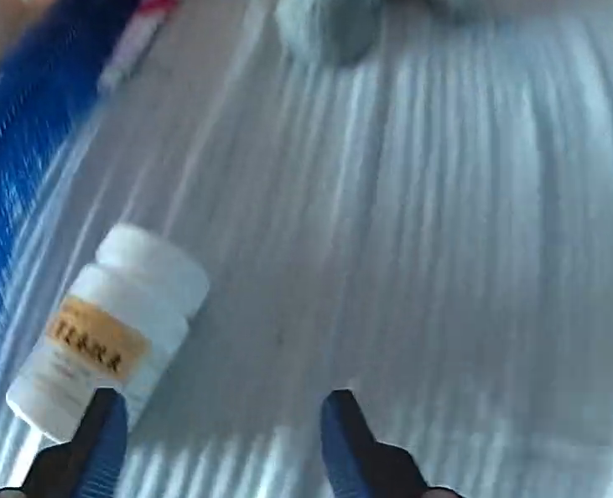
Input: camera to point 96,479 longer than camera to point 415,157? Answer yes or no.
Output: no
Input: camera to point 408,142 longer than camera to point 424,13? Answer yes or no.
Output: no
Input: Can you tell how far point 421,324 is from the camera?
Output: 19.1 cm
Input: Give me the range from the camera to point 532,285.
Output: 19.7 cm
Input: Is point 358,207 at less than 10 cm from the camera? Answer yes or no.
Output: no
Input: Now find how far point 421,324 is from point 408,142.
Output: 8.3 cm
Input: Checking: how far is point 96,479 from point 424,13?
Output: 27.2 cm
